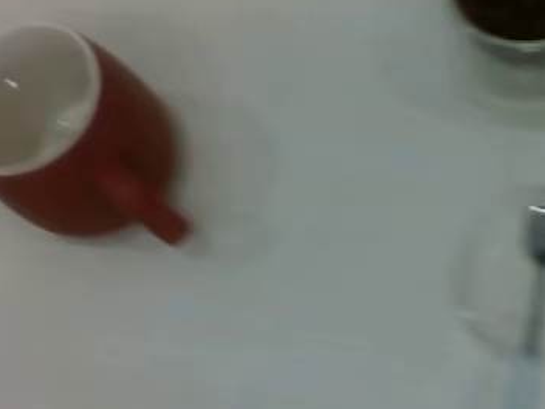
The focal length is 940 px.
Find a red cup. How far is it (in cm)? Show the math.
Location: (93, 121)
Opposite edges: (23, 216), (136, 78)
Size in the image = √((136 − 23)² + (216 − 78)²) = 178 px
True size ≈ 8.8 cm
Distance from the camera = focal length × true size ÷ size in the image = 940 × 8.8 ÷ 178 = 46.5 cm
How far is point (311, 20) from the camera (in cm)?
52.4
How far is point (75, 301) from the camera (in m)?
0.510
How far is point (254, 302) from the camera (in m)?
0.490
